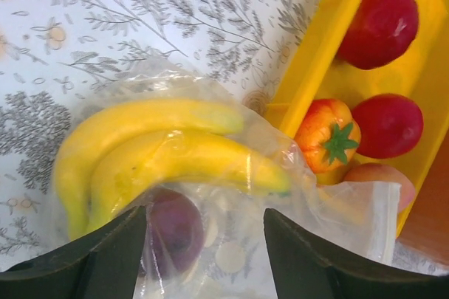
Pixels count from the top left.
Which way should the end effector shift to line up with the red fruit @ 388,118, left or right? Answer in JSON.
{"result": "right"}
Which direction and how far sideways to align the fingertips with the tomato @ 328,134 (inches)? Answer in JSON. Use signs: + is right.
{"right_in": 4.5}
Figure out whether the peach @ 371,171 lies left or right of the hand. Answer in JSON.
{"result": "right"}
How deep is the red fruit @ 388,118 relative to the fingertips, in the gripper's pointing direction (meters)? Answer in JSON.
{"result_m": 0.173}
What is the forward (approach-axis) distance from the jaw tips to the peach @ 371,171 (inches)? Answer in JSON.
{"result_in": 5.8}
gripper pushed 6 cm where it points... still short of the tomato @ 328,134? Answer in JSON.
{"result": true}
